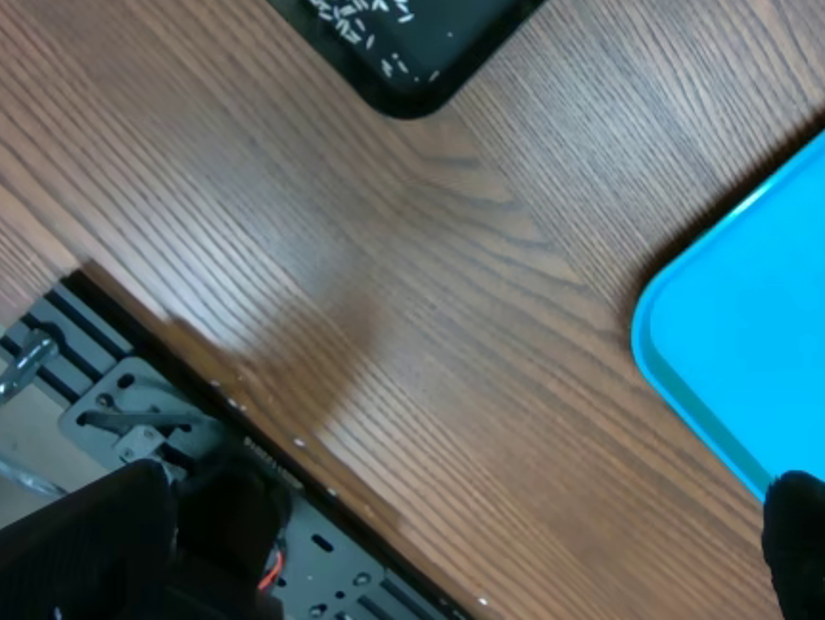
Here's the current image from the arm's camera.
- How far should the end effector advance along its axis to be level with the black tray seen at <430, 45>? (Unit: cm)
= 25.5
- What left-right shift would put the TCP in line with the black tray seen at <430, 45>? (Unit: cm)
= left: 2.1
- How far are the tips of the gripper jaws from the metal rail seen at <108, 400>? (Unit: cm)
= 31.2
